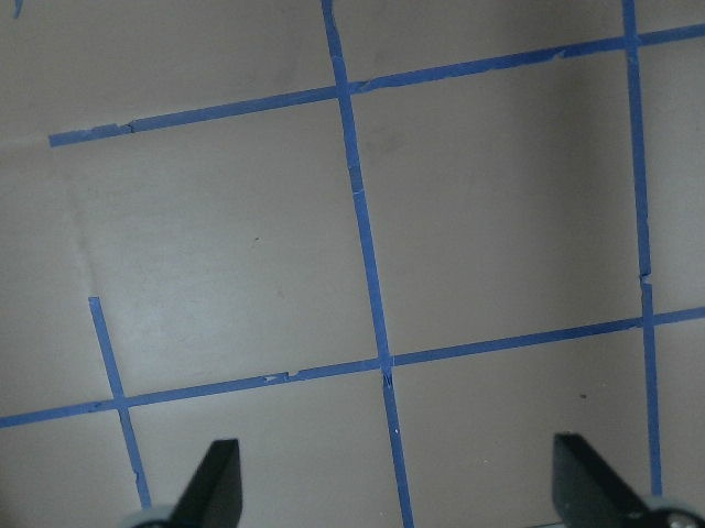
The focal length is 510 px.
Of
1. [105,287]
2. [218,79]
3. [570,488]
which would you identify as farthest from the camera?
[105,287]

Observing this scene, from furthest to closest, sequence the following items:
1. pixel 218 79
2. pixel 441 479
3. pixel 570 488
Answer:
pixel 441 479 > pixel 218 79 > pixel 570 488

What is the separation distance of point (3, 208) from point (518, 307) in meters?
0.457

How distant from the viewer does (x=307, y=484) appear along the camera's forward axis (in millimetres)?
490

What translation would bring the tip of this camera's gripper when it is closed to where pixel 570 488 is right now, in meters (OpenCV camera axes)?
(0.044, 0.001, -0.027)

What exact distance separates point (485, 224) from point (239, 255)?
0.215 m

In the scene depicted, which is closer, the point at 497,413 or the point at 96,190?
the point at 96,190

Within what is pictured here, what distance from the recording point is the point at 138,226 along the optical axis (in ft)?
1.454

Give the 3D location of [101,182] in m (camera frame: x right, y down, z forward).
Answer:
(-0.215, -0.070, 0.436)

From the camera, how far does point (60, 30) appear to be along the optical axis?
16.27 inches

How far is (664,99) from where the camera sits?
42.3cm

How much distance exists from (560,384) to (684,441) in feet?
0.446

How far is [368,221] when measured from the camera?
0.443 meters

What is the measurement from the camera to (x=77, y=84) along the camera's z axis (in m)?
0.421

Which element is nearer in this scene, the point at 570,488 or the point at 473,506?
the point at 570,488

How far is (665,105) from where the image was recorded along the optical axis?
0.424 metres

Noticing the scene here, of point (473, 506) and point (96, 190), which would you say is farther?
point (473, 506)

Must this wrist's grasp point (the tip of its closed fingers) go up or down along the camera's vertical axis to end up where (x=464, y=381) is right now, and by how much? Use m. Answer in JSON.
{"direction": "down", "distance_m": 0.050}

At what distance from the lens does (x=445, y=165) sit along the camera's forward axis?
17.08 inches

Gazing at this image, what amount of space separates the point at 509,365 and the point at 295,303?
0.202 metres

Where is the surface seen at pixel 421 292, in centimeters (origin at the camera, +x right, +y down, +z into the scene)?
(5.9, 2.5, 45.5)

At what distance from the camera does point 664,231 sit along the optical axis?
0.444 m

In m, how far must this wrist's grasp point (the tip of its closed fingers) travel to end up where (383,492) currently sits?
0.369

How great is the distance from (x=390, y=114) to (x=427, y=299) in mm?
163

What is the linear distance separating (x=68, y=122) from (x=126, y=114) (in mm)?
49

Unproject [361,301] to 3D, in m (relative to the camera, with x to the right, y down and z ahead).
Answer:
(0.006, 0.034, 0.456)

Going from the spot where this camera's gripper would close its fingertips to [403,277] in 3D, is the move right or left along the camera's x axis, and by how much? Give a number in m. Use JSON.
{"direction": "right", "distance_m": 0.031}
